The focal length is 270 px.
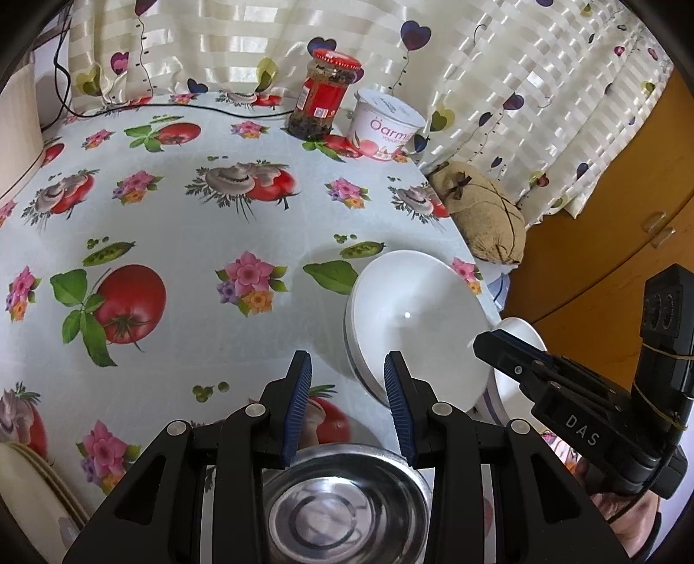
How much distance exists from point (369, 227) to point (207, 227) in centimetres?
16.8

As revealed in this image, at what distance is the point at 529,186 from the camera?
0.645m

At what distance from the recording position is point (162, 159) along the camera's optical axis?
230 mm

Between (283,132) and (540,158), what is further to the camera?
(540,158)

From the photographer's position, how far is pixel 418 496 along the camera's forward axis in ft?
0.428

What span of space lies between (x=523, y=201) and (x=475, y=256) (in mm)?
389

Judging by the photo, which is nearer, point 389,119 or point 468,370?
point 468,370

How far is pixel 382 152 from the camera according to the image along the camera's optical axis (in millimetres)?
365

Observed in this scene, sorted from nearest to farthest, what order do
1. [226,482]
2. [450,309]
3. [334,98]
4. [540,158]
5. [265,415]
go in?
[226,482], [265,415], [450,309], [334,98], [540,158]

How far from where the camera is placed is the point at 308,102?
0.286 metres

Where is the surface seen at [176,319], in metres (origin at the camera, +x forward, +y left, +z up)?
(0.166, 0.123, -0.020)

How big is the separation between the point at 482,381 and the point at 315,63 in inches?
14.82

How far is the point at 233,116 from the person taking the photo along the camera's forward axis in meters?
0.317

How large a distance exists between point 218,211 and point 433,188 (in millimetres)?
529

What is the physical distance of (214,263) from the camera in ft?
0.651

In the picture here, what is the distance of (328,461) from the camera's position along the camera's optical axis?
0.132 meters

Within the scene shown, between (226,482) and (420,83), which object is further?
(420,83)

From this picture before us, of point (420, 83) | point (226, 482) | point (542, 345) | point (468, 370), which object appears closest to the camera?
point (226, 482)

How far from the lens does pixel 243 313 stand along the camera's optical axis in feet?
0.620

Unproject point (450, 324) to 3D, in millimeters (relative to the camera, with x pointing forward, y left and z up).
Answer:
(179, -75, -23)

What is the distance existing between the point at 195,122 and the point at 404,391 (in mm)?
412

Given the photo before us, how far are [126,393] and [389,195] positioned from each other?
1.168ft

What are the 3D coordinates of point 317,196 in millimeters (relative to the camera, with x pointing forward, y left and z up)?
(283, 30, 106)
